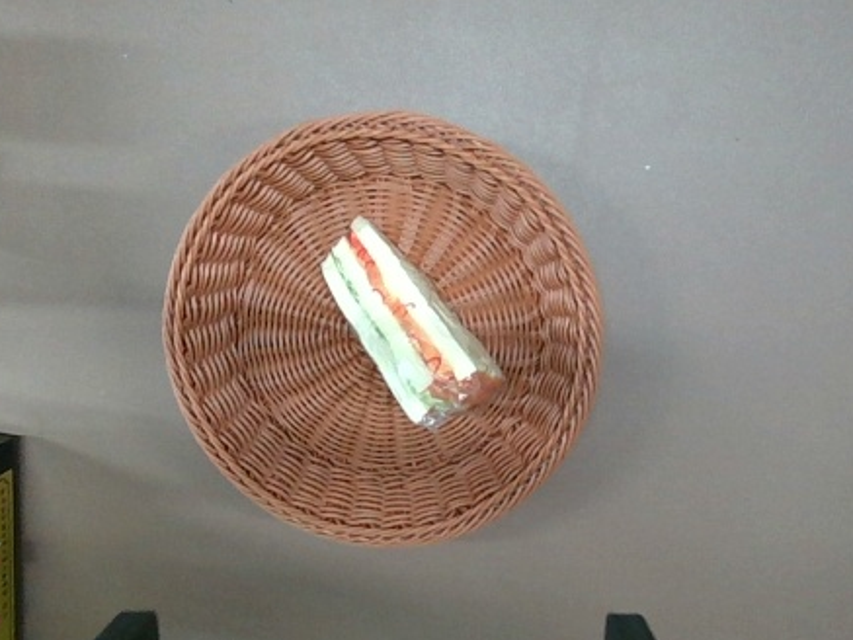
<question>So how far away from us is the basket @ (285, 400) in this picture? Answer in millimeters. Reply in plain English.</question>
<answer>The camera sees the basket @ (285, 400) at a depth of 559 mm.</answer>
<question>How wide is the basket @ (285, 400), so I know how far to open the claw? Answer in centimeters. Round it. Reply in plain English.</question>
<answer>For the basket @ (285, 400), the width is 29 cm.</answer>
